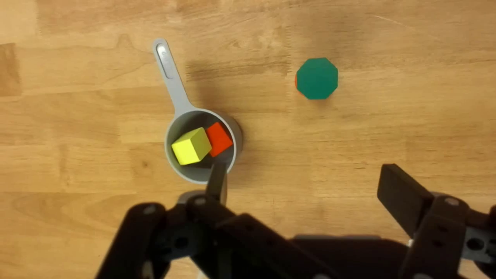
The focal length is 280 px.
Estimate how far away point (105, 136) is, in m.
0.41
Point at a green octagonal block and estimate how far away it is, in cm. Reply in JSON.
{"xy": [317, 72], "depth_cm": 25.9}
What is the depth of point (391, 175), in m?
0.15
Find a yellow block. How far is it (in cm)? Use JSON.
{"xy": [192, 147], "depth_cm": 32.0}
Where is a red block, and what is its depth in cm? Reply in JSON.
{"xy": [219, 138], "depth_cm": 34.2}
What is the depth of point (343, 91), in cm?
33.3
